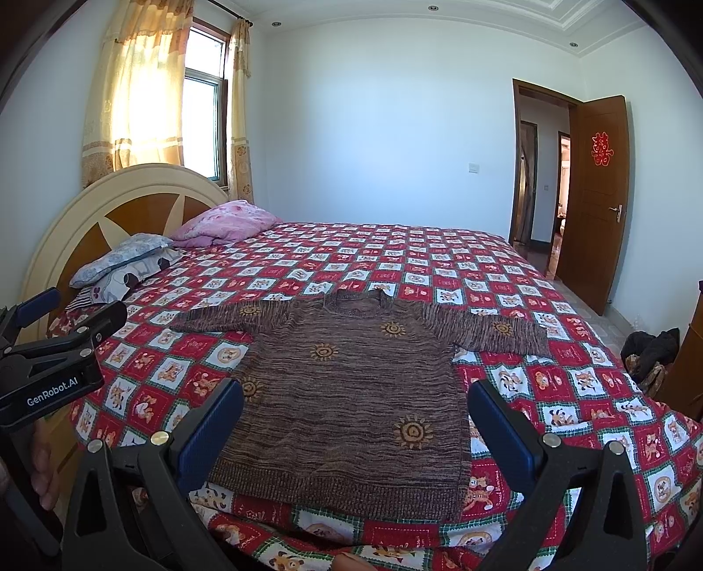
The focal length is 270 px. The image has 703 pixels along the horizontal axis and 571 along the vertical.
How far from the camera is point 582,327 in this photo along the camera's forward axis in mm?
520

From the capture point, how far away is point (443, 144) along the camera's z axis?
2049mm

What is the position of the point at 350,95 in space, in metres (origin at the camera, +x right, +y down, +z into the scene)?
(-0.035, -1.888, 1.955)

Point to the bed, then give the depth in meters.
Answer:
(439, 263), 0.970 meters

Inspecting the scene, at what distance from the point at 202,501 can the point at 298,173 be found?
8.496ft

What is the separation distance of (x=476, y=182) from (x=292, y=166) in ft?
5.72

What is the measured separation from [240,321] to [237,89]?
208.5 centimetres

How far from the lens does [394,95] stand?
1.90m

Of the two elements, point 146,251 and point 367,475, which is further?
point 146,251

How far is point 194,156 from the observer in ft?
4.95

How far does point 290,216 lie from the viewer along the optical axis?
8.291ft

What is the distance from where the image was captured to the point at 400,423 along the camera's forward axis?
352 millimetres

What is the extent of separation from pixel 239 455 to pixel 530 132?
482.7 cm

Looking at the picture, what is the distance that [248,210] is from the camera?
159.4 centimetres

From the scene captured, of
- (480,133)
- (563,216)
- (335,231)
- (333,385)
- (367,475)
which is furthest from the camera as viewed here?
(563,216)

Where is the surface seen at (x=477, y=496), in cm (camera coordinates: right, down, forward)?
(15.3, 24.3, 24.4)

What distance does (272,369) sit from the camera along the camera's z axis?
457mm

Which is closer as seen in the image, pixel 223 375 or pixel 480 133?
pixel 223 375
